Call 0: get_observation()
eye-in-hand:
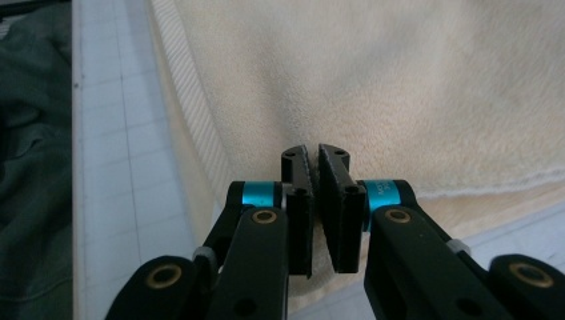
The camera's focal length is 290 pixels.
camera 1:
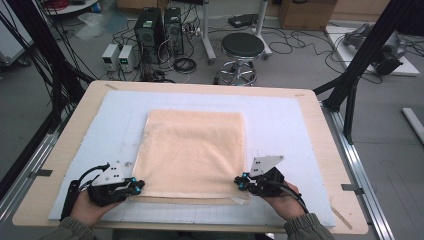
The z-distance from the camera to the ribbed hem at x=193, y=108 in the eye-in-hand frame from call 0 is 16.1 centimetres.
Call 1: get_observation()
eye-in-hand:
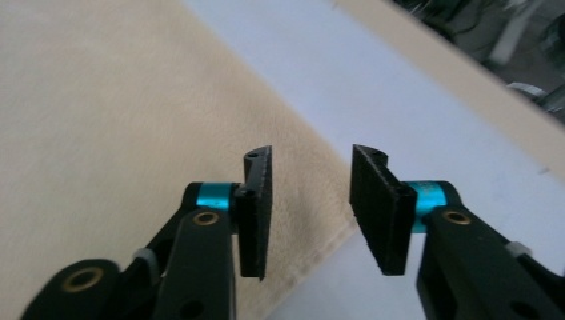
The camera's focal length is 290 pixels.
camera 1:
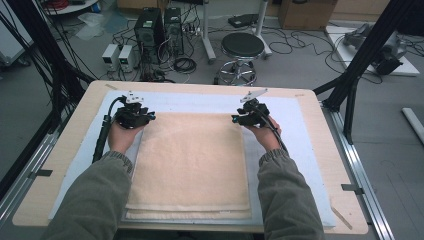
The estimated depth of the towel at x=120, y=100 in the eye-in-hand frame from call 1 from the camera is 17.9 centimetres.
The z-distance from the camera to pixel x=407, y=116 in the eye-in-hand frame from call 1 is 19.8 centimetres.
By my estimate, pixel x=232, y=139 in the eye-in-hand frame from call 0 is 14.8 centimetres from the camera.
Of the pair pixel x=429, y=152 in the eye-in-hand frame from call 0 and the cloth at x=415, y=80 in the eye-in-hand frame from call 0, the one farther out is the cloth at x=415, y=80 in the eye-in-hand frame from call 0.
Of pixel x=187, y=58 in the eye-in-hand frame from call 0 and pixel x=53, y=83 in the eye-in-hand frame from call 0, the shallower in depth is pixel x=187, y=58 in the eye-in-hand frame from call 0.
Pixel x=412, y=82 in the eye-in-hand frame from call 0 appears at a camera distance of 17.0 centimetres.
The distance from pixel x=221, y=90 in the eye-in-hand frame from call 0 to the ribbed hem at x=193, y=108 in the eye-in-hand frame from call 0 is 1.9 centimetres.
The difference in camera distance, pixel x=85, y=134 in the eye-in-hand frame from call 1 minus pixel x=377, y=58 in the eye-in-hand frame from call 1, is -5.9 centimetres.
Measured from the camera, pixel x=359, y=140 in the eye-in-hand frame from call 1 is 18.3 centimetres away.
